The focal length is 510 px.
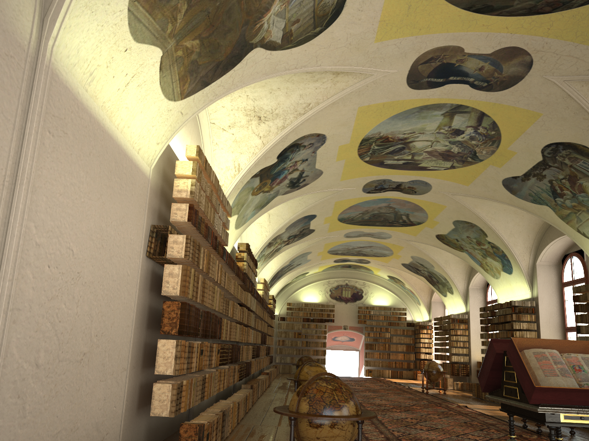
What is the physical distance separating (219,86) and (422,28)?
3.88m

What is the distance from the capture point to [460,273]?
2691 cm

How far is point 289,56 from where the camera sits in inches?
339

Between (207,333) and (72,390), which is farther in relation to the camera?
(207,333)

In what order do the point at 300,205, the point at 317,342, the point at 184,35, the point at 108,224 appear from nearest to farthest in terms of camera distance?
the point at 108,224, the point at 184,35, the point at 300,205, the point at 317,342

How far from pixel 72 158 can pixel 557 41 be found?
28.4 ft

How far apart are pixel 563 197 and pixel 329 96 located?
8012 mm

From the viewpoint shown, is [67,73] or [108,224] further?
[108,224]

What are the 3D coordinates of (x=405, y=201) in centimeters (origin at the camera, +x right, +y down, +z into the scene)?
(430, -114, 1979)

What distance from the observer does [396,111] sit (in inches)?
486

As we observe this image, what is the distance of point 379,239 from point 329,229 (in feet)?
12.7

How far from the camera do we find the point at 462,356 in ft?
89.6

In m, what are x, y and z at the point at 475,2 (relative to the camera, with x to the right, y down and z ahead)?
(3.02, -3.81, 8.51)

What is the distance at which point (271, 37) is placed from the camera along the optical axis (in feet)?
25.7

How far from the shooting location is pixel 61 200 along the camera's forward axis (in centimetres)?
477

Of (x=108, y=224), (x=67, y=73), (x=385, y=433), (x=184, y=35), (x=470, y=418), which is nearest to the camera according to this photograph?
(x=67, y=73)

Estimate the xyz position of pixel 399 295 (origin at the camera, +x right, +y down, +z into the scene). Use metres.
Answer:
(7.60, 4.69, 36.90)

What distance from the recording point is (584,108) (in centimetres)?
1090

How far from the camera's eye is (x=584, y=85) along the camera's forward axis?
1034 cm

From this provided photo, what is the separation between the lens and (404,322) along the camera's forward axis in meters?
36.5

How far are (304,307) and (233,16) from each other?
31.1 metres

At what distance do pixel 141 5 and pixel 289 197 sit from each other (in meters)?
11.2

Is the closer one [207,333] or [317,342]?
[207,333]
